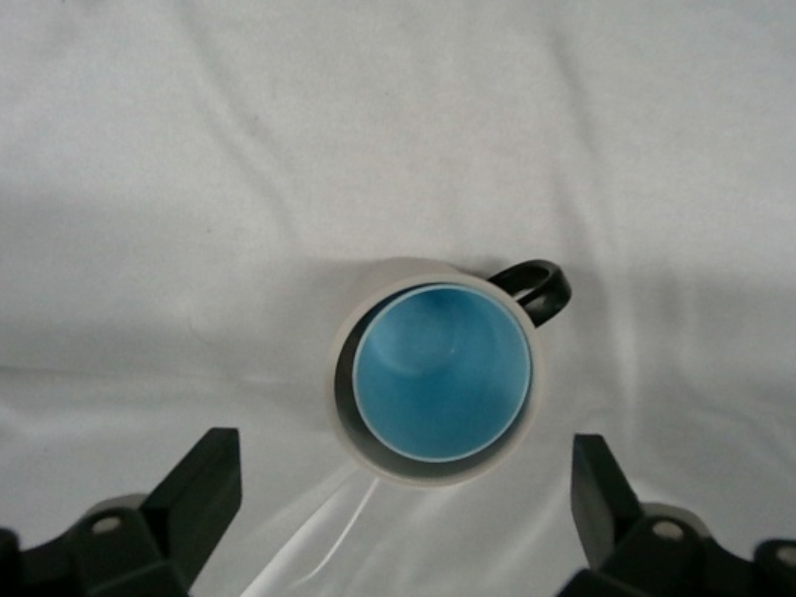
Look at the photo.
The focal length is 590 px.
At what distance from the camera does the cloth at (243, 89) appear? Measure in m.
Seen from the camera, the cloth at (243, 89) lies at a depth of 0.301 meters.
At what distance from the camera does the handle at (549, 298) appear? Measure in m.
Seen from the camera, the handle at (549, 298) lies at a depth of 0.263 meters.
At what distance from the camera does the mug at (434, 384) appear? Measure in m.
Seen from the camera, the mug at (434, 384) lies at a depth of 0.311 meters.
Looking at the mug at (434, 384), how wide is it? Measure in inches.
To fit around the mug at (434, 384), the fingers should spread 3.4 inches.
